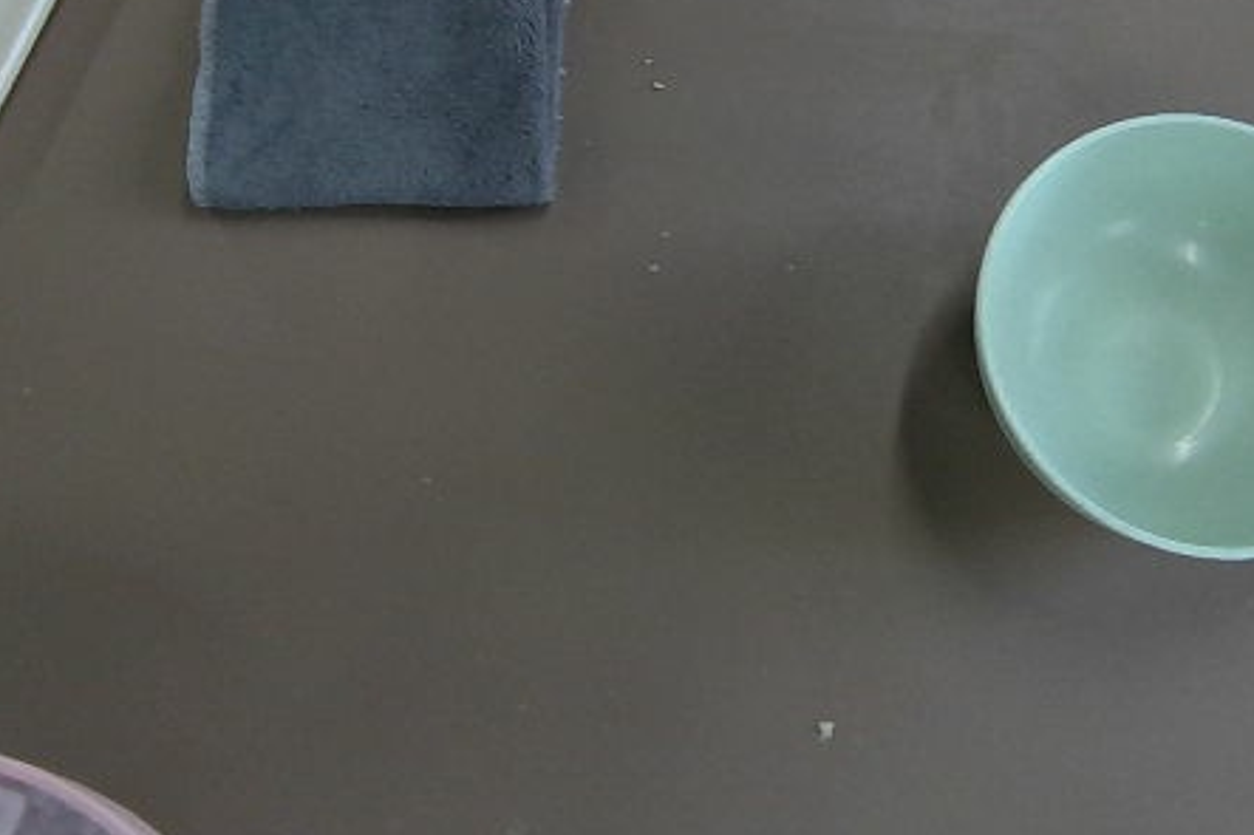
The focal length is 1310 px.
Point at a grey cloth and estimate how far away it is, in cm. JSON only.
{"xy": [380, 26], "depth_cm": 46.0}
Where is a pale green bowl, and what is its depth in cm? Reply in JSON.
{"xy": [1204, 321], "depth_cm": 42.9}
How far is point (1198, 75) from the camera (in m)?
0.472
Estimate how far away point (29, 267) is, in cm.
43.9
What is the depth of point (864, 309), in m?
0.442
